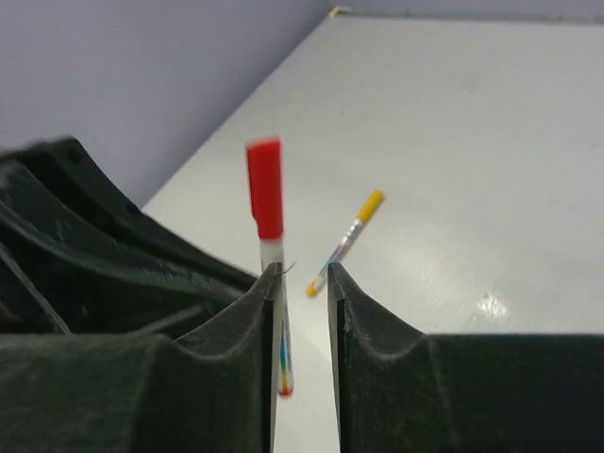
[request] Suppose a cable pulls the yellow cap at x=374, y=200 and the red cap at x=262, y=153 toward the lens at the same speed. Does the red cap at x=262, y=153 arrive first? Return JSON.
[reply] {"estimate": "yes"}
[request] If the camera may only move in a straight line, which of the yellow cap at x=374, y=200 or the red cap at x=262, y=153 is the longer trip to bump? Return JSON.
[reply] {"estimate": "the yellow cap"}
